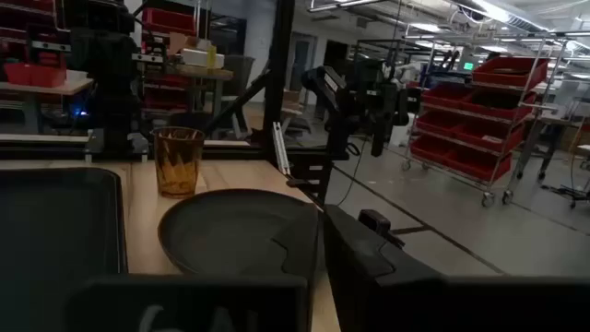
the cup seen at (179,141) lateral offset from jaws (centimeters; positive means right): -21
the cup seen at (179,141) depth along approach from the gripper tips (centimeters): 39
